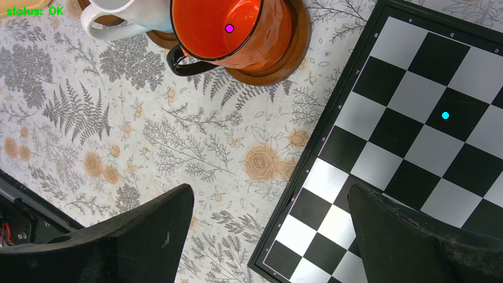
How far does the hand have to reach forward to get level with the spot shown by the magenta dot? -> 21.8 centimeters
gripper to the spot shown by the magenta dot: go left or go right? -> Left
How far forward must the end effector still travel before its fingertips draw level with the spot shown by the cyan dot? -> 9.7 centimeters
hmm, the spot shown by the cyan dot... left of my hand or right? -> Right
